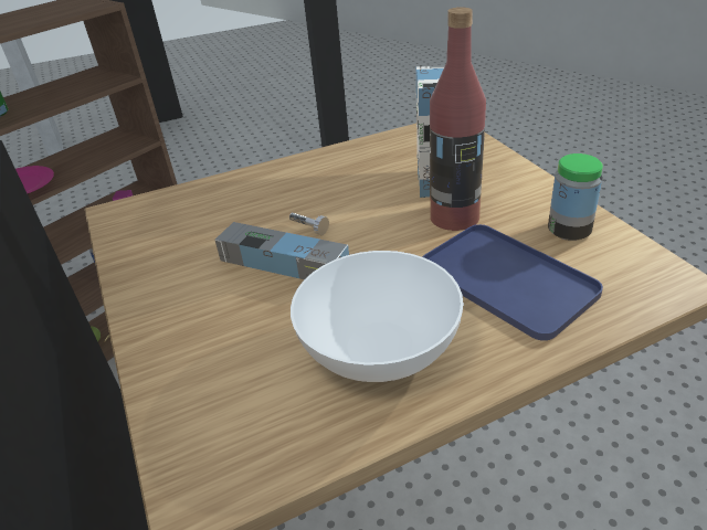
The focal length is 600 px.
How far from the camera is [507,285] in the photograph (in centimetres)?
76.3

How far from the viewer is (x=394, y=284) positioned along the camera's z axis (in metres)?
0.739

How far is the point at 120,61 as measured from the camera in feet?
5.735

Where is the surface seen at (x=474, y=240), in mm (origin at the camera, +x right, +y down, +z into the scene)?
(175, -36, 849)

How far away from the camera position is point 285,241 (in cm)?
82.1

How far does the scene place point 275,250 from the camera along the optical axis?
2.645 feet

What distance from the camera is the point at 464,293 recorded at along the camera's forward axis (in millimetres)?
753

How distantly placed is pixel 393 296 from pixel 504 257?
0.180 meters

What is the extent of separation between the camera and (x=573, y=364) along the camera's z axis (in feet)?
2.133

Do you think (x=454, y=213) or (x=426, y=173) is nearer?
(x=454, y=213)

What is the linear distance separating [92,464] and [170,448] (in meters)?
0.212

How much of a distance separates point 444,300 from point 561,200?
0.809ft

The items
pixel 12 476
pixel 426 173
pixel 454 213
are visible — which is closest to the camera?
pixel 12 476

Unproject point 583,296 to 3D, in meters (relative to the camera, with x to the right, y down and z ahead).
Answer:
(0.291, 0.040, 0.734)

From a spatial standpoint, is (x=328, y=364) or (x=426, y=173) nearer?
(x=328, y=364)

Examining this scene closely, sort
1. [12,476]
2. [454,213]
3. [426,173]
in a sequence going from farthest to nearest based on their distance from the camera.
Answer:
[426,173] → [454,213] → [12,476]

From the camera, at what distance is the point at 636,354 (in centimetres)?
178.1

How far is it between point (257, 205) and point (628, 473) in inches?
45.95

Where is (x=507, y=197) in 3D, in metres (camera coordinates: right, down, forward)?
(0.247, -0.109, 0.941)

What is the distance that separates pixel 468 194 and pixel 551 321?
0.759ft

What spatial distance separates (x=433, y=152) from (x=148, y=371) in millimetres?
459

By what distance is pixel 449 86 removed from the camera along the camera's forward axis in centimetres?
76.2
